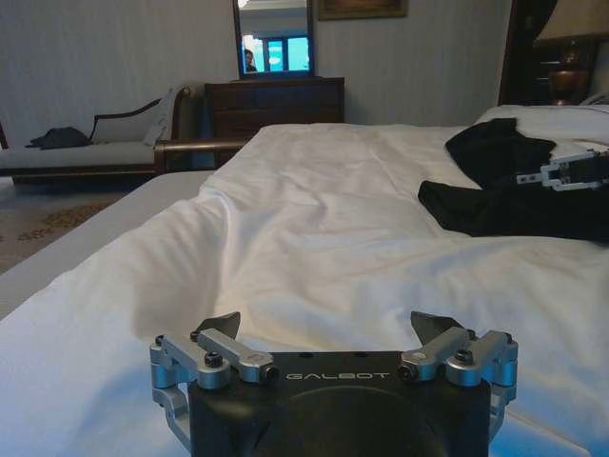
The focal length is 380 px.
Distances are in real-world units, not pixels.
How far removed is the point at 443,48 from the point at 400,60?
16.12 inches

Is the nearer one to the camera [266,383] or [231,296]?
[266,383]

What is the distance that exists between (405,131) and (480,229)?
3.258ft

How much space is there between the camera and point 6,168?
3.012 m

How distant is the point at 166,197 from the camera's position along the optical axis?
52.25 inches

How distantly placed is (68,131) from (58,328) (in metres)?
3.827

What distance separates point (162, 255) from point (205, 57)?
3.506m

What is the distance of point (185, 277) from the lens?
0.373 metres

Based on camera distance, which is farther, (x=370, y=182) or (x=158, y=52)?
(x=158, y=52)

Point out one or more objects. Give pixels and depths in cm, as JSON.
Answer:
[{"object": "white duvet", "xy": [314, 238], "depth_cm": 45.8}]

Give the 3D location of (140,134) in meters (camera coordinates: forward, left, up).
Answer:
(3.489, 1.549, 0.925)

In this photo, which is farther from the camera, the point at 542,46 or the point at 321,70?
the point at 321,70

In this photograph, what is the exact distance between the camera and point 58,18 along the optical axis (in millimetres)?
3263

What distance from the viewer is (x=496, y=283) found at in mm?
352

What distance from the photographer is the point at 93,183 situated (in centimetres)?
346.9

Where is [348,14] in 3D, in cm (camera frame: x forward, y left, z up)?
(331.5, -37.6, 194.6)

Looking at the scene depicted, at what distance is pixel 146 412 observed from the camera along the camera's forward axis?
0.745 ft

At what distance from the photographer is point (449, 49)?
3.428 meters
